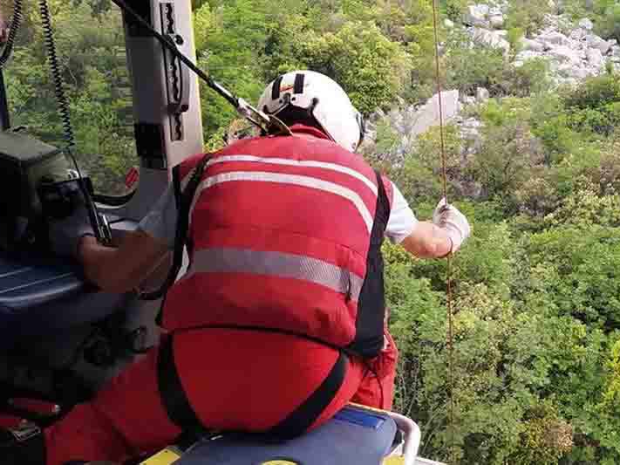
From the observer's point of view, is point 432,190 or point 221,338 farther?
point 432,190

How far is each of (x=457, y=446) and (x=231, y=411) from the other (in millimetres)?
2647

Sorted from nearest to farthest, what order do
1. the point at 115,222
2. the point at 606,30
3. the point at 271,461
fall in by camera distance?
the point at 271,461 → the point at 115,222 → the point at 606,30

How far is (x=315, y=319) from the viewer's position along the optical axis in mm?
1141

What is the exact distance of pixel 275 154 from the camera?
125 centimetres

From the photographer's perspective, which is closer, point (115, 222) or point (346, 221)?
point (346, 221)

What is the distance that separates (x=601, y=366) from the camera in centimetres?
349

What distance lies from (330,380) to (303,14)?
3.00 metres

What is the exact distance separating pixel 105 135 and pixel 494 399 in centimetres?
247

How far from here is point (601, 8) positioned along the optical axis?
10.7 feet

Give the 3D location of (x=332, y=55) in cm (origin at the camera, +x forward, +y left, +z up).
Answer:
(375, -13, 100)

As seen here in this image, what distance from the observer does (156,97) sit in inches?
82.4

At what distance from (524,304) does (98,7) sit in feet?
8.98

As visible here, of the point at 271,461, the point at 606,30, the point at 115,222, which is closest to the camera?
the point at 271,461

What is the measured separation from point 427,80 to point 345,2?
66 centimetres

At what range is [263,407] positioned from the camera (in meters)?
1.18

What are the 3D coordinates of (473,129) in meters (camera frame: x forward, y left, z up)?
(3.86, -0.95, 0.60)

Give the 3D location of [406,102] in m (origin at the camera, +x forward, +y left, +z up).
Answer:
(3.88, -0.57, 0.76)

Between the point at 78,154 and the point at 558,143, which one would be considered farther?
the point at 558,143

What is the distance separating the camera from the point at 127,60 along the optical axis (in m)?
2.13

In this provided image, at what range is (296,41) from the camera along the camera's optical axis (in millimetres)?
3748

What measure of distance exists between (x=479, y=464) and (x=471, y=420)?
0.23 metres

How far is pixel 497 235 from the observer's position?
3.81 m
